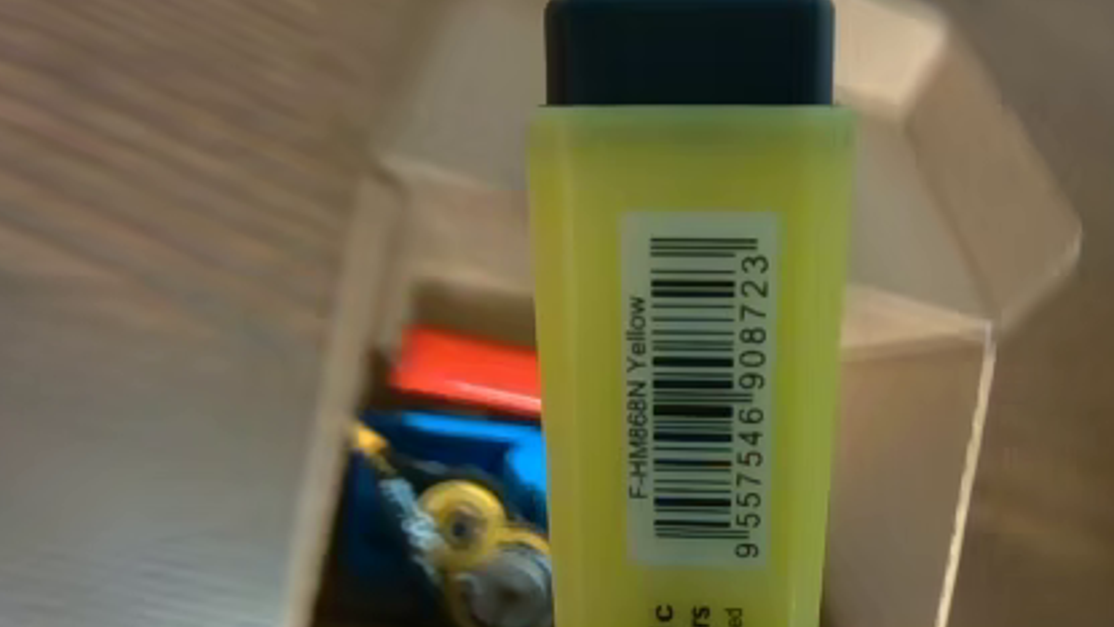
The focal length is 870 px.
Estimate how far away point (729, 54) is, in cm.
6.5
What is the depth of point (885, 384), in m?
0.32
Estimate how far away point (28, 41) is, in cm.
27.1
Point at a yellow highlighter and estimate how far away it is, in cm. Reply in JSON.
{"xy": [692, 137], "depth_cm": 6.2}
